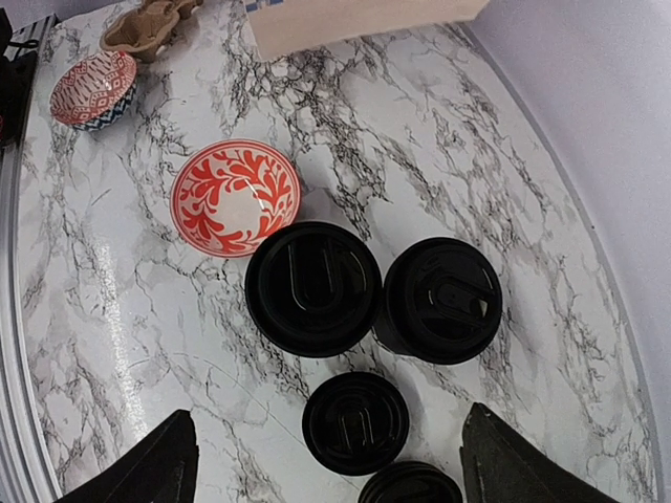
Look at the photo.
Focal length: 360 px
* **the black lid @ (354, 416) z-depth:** 28.3 centimeters
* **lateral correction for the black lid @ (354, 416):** right
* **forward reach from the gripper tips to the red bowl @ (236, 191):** 27.6 centimeters
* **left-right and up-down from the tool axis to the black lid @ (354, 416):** 2.3 centimeters right, then 16.4 centimeters down
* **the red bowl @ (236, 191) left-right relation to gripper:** left
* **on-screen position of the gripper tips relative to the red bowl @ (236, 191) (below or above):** below
